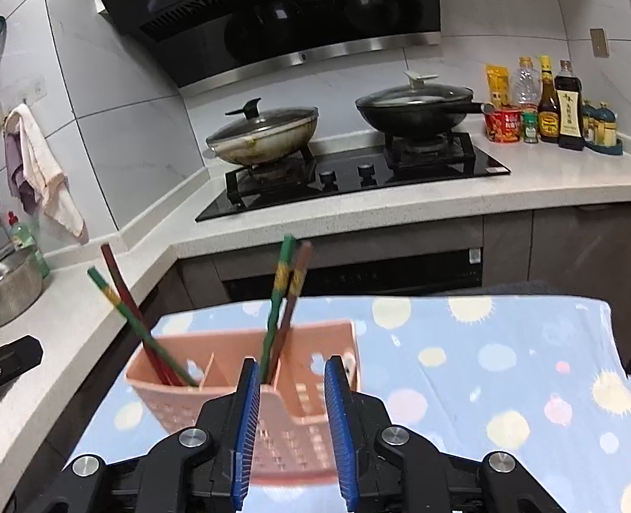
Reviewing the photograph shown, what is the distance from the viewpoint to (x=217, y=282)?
811mm

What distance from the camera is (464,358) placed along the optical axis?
0.377 m

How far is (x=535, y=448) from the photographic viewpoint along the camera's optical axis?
252 millimetres

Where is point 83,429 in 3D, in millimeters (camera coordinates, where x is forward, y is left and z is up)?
(420, 363, -268)

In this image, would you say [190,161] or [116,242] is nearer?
[116,242]

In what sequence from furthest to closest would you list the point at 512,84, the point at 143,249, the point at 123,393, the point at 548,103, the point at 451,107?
the point at 512,84 > the point at 548,103 > the point at 143,249 > the point at 451,107 > the point at 123,393

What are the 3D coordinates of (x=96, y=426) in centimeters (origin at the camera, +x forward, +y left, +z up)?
(37.2, 29.4, -22.6)

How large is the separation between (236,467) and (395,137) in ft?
3.220

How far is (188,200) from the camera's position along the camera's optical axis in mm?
1074

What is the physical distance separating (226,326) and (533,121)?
3.426 ft

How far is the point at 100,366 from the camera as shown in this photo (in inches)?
18.97

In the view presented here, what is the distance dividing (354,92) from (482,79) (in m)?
0.459

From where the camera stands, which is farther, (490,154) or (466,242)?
(490,154)

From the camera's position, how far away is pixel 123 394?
422 mm

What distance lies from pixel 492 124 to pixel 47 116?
48.47 inches

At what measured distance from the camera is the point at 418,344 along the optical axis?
16.40 inches

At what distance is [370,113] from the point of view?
0.845 metres

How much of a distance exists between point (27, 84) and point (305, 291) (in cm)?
88.8

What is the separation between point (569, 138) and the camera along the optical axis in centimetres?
80.7

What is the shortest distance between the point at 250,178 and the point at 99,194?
43.1 cm

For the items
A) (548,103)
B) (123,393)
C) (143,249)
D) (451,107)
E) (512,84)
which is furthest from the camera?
(512,84)

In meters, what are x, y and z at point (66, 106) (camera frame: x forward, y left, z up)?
(0.617, 0.566, 0.364)

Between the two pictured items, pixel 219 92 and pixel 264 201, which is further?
pixel 219 92
